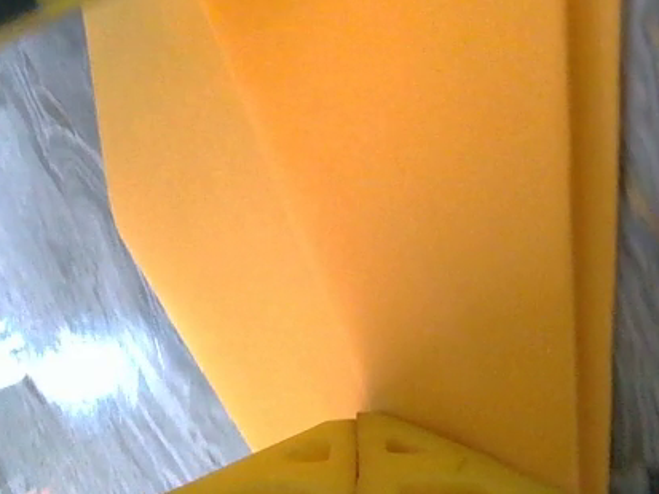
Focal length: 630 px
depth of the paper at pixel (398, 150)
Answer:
7.6 cm.
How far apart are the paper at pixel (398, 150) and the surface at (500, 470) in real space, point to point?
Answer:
4.0 cm.
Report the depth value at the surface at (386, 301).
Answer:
8.4 cm.
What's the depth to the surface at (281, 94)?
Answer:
8.7 cm.
